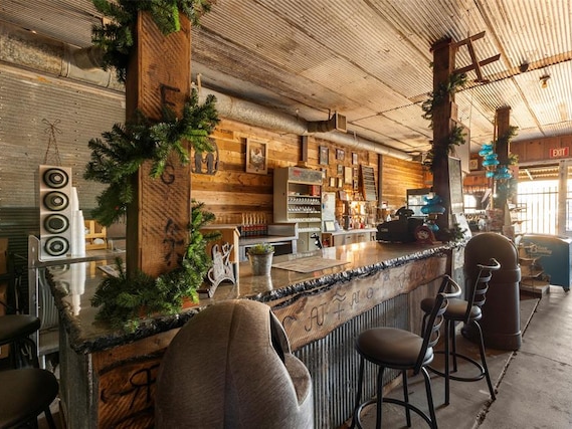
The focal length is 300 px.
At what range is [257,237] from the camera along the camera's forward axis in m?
4.98

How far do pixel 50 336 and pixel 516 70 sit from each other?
6075mm

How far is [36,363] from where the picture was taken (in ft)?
6.10

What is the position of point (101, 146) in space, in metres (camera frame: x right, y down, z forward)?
(-0.61, -0.23, 0.98)

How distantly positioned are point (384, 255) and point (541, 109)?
538 cm

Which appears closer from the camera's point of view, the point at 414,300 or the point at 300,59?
the point at 414,300

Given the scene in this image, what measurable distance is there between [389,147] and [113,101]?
6.16 metres

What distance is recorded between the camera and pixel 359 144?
21.5 ft

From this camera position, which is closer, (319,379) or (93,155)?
(93,155)

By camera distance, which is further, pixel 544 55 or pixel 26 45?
pixel 544 55

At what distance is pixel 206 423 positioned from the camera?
0.76m

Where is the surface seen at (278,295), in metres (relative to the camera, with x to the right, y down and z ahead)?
(-0.03, 0.37, 1.37)

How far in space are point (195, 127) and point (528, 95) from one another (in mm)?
5813

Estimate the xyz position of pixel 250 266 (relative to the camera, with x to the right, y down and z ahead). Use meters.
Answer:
(-0.21, 0.31, 1.77)

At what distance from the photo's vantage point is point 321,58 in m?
3.55

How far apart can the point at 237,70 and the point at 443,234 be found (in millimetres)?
3085

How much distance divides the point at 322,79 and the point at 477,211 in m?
3.73

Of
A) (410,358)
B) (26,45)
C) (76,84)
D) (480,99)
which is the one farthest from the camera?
(480,99)

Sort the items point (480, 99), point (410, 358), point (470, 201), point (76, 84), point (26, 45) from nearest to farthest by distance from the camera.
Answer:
point (410, 358) → point (26, 45) → point (76, 84) → point (480, 99) → point (470, 201)

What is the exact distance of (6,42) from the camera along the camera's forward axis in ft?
7.41

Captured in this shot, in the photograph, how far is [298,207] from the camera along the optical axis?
5.50 metres

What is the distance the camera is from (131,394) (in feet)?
3.18

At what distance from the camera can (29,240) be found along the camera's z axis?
2529mm
